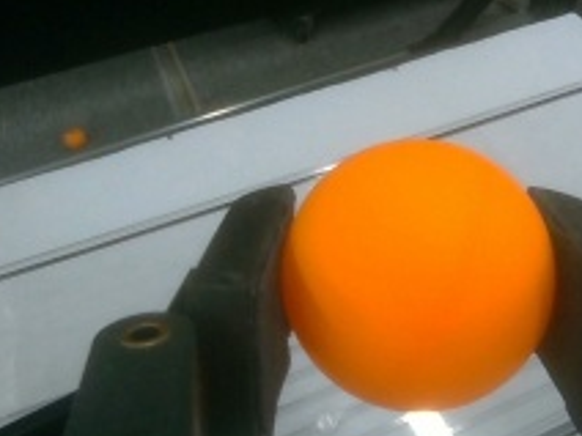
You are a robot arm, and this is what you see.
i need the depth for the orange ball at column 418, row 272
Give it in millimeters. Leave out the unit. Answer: 75
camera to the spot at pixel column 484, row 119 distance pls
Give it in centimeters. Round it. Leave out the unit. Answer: 19
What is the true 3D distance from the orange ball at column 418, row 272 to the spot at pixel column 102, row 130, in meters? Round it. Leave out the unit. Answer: 1.26
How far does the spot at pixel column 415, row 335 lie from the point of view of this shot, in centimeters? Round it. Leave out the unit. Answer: 8
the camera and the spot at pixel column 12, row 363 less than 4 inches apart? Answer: No
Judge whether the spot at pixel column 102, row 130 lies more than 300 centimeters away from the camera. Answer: No
